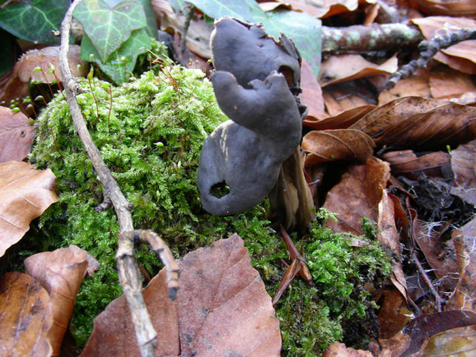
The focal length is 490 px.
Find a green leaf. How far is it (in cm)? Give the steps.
Pixel: (115, 58)
Edges: (84, 60), (149, 47)
Size in the image = sqrt((149 - 84)^2 + (60 - 47)^2) = 66 px
Actual size ≈ 2.7 cm
Distance = focal length * actual size / size in the image = 490 * 2.7 / 66 = 20.0 cm
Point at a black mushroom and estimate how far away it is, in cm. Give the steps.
Pixel: (251, 116)
Edges: (236, 213), (261, 26)
Size in the image = sqrt((261 - 236)^2 + (213 - 26)^2) = 189 px
Actual size ≈ 4.6 cm
Distance = focal length * actual size / size in the image = 490 * 4.6 / 189 = 11.9 cm
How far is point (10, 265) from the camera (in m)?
0.135
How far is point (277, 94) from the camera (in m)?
0.111
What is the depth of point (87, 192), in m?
0.148
